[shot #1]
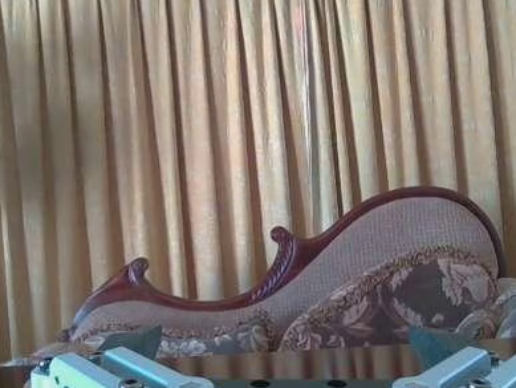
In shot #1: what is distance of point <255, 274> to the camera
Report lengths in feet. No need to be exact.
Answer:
8
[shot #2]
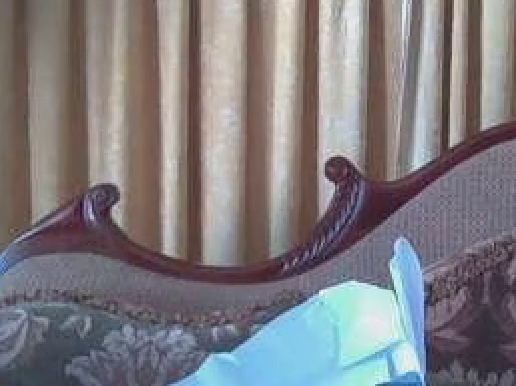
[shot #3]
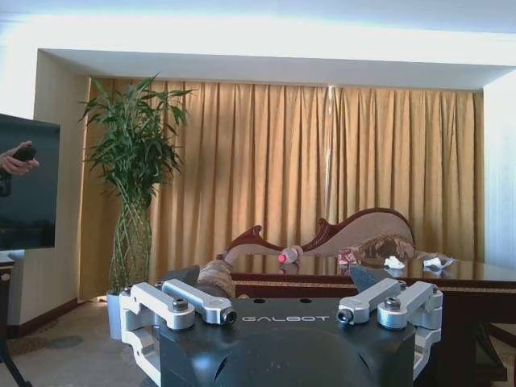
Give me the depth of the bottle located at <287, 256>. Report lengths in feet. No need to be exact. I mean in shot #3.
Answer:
4
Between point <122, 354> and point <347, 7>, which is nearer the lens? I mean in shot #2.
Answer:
point <122, 354>
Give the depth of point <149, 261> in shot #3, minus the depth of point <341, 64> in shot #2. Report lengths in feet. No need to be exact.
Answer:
1
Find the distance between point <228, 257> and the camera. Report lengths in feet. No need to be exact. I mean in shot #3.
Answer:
9
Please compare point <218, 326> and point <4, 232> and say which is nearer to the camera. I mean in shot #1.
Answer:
point <218, 326>
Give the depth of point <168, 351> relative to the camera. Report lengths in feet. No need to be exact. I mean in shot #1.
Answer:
6
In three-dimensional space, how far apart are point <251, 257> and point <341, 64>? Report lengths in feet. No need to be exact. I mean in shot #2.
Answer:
2
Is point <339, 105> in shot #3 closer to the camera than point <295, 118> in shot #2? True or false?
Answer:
False.
